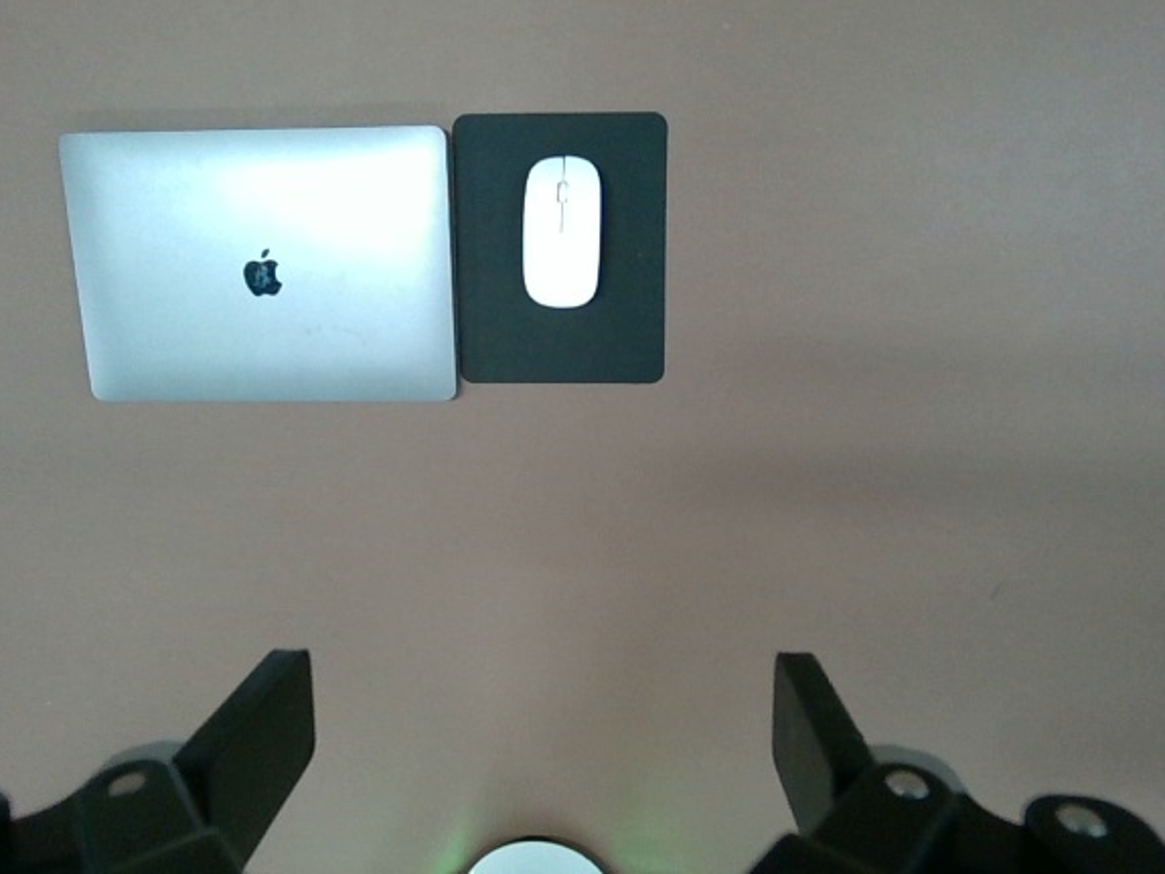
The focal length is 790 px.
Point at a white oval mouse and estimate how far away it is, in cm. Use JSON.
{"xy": [566, 232], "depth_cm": 60.4}
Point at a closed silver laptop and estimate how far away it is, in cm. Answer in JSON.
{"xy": [252, 264], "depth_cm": 61.7}
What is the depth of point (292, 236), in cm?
61.1
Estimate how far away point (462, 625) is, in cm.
67.7
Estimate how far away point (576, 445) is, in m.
0.64
